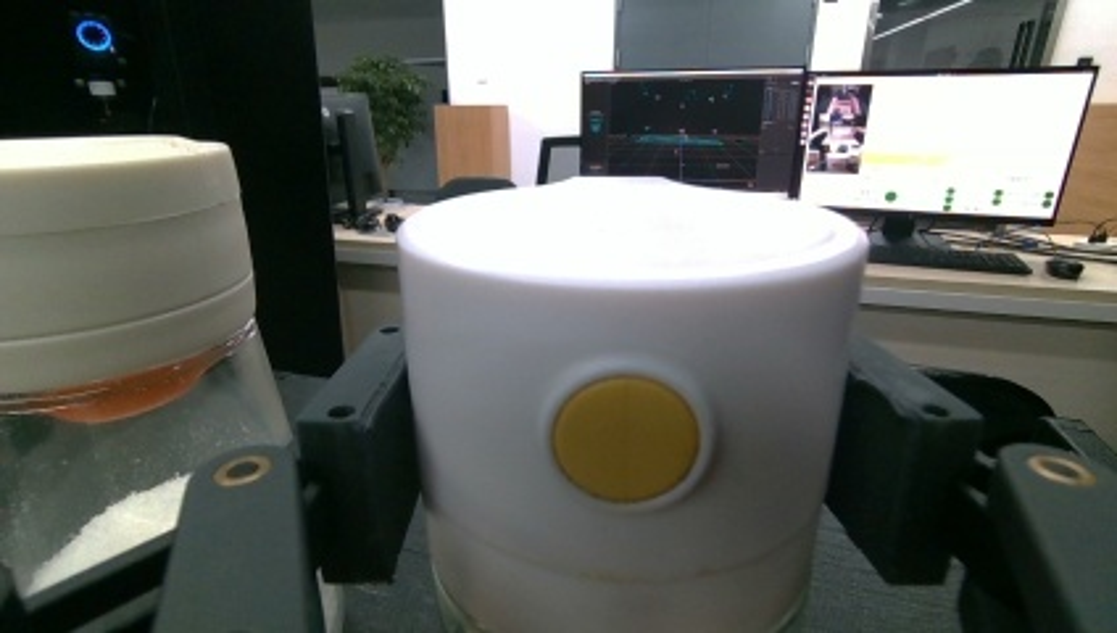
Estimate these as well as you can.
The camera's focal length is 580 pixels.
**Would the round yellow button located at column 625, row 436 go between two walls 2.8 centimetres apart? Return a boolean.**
true

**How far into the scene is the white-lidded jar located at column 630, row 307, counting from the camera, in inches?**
approx. 2 inches

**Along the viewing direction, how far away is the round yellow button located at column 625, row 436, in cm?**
approx. 6 centimetres

